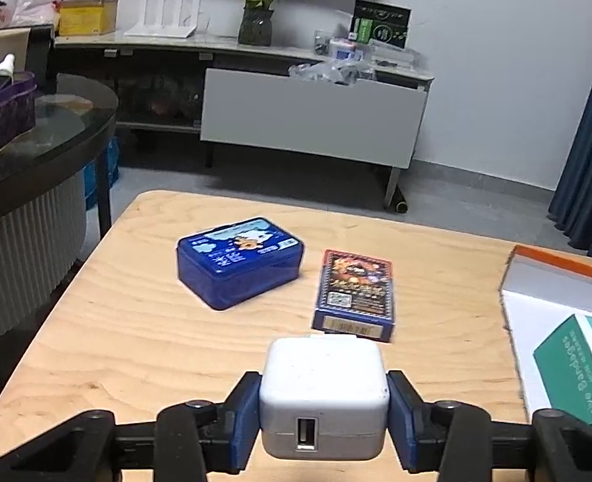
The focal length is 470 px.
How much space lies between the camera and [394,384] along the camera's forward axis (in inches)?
5.28

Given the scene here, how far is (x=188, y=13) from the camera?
1.490 metres

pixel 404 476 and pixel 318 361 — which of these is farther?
pixel 404 476

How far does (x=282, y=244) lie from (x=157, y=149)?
1.447 metres

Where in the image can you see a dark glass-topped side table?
(14, 161)

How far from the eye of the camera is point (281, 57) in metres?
1.284

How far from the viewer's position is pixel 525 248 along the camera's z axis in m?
0.392

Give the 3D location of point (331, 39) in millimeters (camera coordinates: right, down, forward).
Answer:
(105, -635, 1376)

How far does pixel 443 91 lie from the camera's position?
1659 mm

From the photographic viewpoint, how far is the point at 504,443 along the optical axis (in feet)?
0.293

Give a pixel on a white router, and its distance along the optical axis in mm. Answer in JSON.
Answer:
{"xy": [162, 30], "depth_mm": 1446}

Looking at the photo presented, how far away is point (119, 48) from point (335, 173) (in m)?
0.875

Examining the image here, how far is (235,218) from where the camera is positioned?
0.473 meters

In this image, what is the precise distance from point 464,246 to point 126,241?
0.348 meters

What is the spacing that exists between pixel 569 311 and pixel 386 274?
0.195m

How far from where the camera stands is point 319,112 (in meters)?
1.256

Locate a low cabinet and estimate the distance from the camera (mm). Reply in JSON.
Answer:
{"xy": [314, 111], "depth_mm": 1253}

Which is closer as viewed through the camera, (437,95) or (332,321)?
(332,321)

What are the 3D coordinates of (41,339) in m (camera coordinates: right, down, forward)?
(-0.176, 0.064, 0.283)

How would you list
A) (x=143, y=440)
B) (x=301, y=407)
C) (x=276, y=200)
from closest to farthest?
(x=143, y=440), (x=301, y=407), (x=276, y=200)
